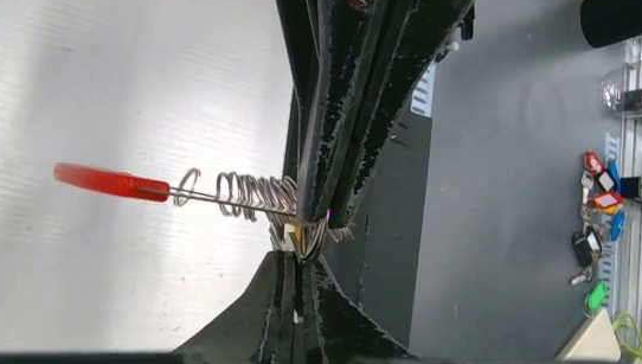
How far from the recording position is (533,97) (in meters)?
0.621

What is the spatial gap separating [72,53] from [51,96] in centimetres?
3.2

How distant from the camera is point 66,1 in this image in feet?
1.088

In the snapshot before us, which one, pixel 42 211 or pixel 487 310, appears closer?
pixel 42 211

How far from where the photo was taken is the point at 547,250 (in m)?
0.620

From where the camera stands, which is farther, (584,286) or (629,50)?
(629,50)

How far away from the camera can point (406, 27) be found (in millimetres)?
98

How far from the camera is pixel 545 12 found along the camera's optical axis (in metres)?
0.647

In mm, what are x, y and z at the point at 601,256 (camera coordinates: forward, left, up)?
(683, -369, -99)

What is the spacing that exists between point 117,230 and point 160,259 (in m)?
0.035

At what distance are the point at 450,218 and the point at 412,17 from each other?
17.69 inches

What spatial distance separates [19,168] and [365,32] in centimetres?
28.6

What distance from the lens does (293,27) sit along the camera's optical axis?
133 mm

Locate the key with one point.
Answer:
(299, 235)

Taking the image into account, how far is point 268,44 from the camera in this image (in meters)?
0.416

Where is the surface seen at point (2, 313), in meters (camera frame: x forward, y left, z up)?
(0.296, 0.190, -0.078)

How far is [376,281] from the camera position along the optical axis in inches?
18.19

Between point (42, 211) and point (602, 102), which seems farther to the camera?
point (602, 102)
